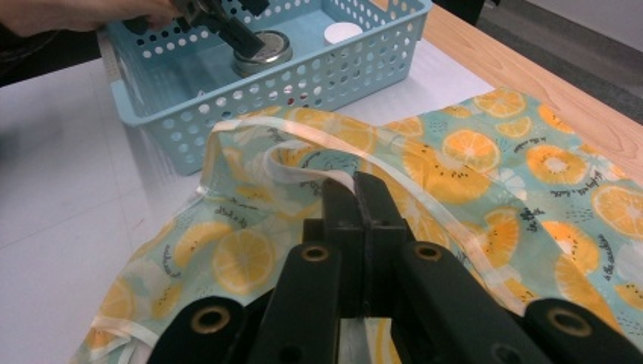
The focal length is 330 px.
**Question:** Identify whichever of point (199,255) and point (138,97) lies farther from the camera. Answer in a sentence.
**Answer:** As for point (199,255) and point (138,97), the farther away is point (138,97).

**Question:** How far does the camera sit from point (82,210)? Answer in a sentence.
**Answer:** The picture puts point (82,210) at a depth of 30.1 centimetres.

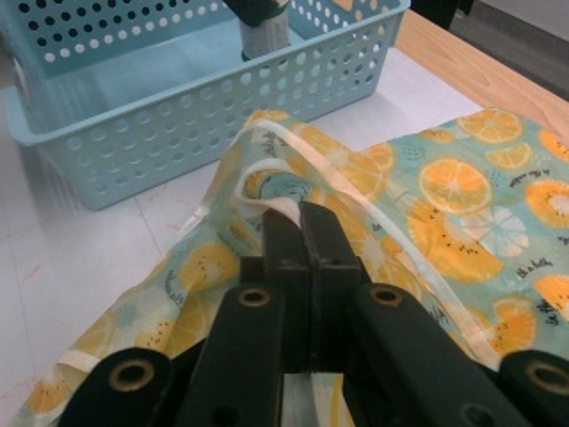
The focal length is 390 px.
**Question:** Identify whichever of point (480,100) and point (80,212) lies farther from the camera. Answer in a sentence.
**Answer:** As for point (480,100) and point (80,212), the farther away is point (480,100).

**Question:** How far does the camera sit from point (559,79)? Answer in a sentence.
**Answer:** The picture puts point (559,79) at a depth of 143.4 centimetres.

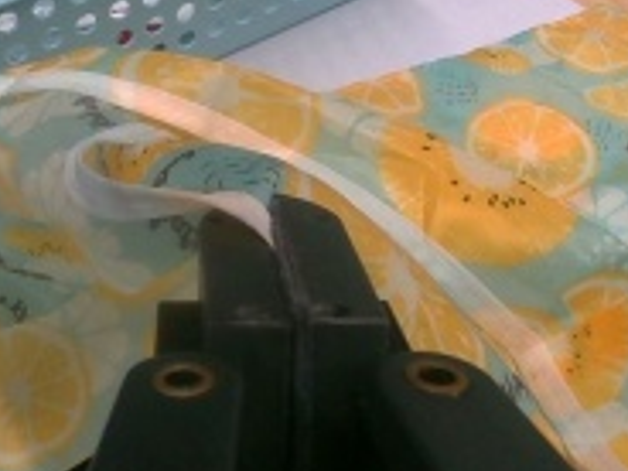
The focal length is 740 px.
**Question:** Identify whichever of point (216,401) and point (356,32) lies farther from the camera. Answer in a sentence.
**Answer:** As for point (216,401) and point (356,32), the farther away is point (356,32).

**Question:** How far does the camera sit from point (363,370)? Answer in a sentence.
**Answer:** The picture puts point (363,370) at a depth of 8.1 centimetres.

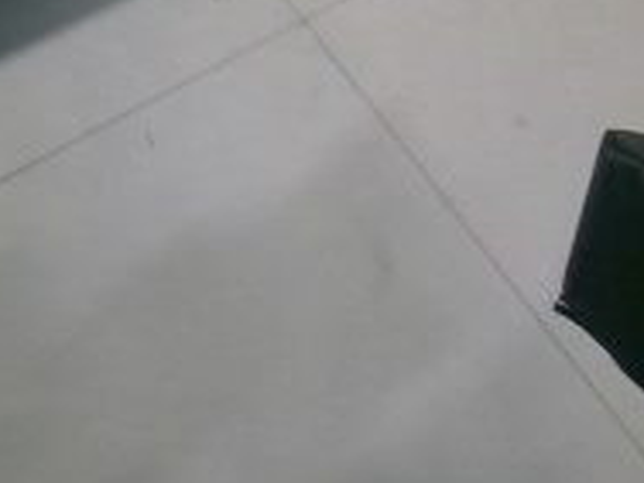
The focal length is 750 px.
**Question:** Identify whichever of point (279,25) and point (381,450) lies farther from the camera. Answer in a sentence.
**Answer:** As for point (279,25) and point (381,450), the farther away is point (279,25).

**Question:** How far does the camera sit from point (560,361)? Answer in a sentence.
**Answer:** The picture puts point (560,361) at a depth of 14.7 centimetres.

